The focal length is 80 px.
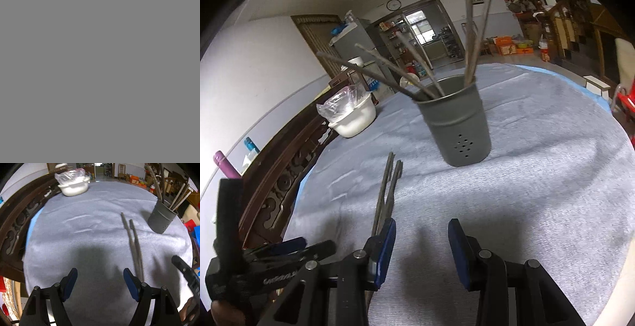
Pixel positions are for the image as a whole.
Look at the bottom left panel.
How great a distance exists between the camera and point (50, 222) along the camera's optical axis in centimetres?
22.1

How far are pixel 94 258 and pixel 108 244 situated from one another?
1.80 inches

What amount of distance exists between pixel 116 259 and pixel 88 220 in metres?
0.138

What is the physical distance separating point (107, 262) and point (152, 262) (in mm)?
112

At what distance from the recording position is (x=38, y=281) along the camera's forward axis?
0.427 feet

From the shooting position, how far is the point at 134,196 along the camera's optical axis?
0.311 m

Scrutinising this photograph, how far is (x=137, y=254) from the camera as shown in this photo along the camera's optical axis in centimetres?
16.0

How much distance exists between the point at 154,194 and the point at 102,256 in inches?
30.75

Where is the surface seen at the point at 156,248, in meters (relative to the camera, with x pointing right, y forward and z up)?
(0.155, 0.166, 0.000)

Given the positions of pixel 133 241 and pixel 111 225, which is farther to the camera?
pixel 111 225

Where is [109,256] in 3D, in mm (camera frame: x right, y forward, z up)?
(22, 161, -16)

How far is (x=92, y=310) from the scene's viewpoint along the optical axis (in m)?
0.109

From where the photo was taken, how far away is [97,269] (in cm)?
14.9

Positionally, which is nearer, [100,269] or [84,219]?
[100,269]

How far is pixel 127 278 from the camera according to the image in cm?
9.4

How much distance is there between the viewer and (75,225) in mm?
205

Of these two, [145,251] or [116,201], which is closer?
[145,251]
